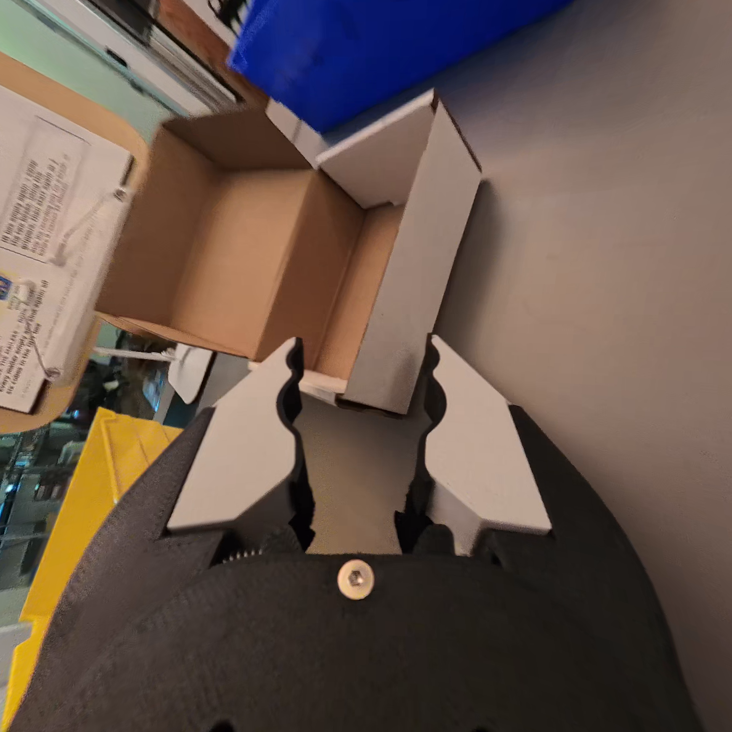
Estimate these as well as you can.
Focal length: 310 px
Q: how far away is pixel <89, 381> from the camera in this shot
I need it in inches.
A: 170.4 in
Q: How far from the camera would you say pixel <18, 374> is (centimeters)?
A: 30.3 cm
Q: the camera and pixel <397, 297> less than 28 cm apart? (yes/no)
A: yes
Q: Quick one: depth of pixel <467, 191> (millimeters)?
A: 173 mm
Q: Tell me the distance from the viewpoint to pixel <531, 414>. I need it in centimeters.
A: 13.6 cm
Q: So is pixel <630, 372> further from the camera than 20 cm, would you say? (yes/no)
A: no
